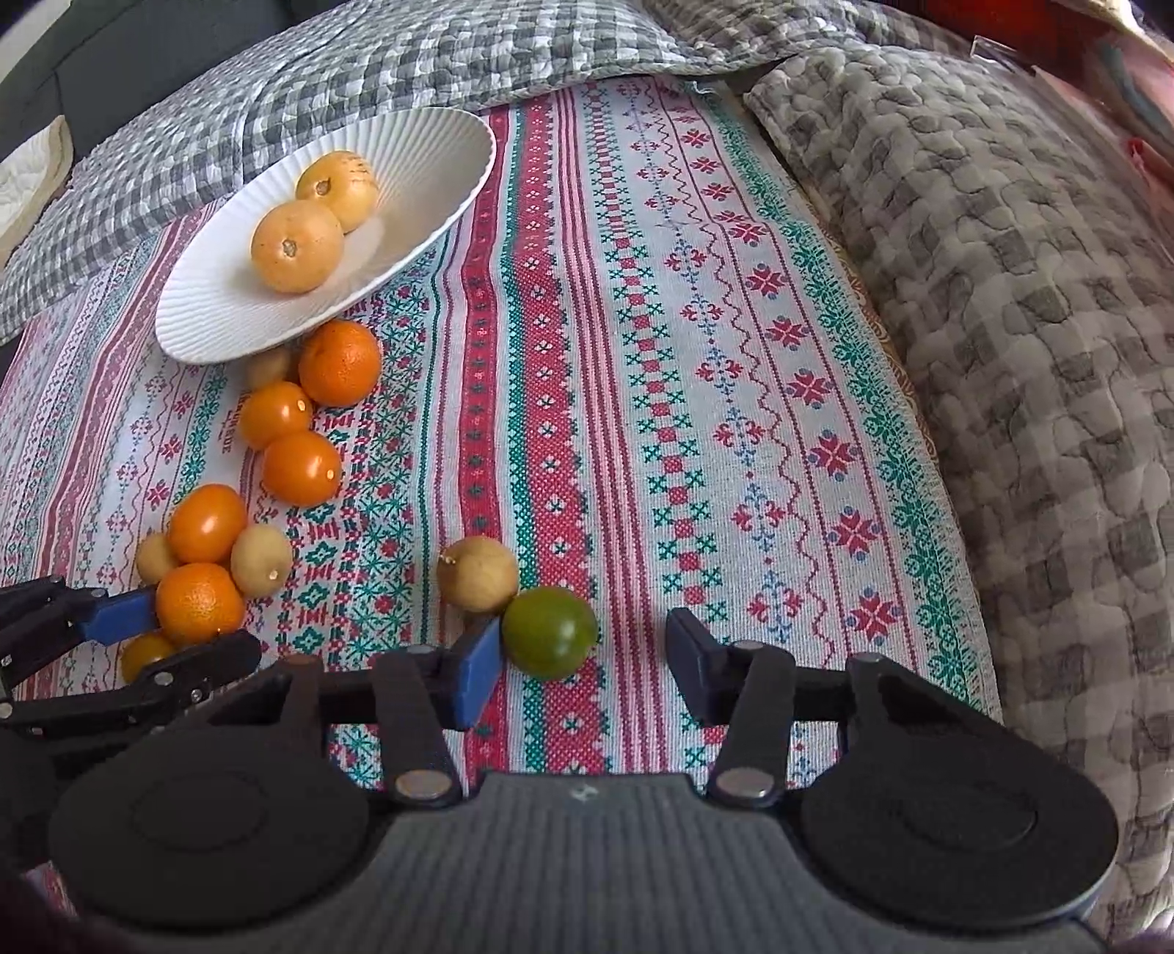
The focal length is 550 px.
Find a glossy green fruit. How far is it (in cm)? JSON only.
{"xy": [548, 627], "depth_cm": 15.2}
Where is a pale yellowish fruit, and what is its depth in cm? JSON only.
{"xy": [478, 568], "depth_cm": 16.1}
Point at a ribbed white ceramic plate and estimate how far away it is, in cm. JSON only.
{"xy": [430, 160], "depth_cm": 26.3}
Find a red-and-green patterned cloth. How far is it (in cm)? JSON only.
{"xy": [637, 376], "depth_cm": 20.6}
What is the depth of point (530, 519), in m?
0.188
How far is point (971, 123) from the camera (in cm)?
17.3
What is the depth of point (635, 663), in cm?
16.2
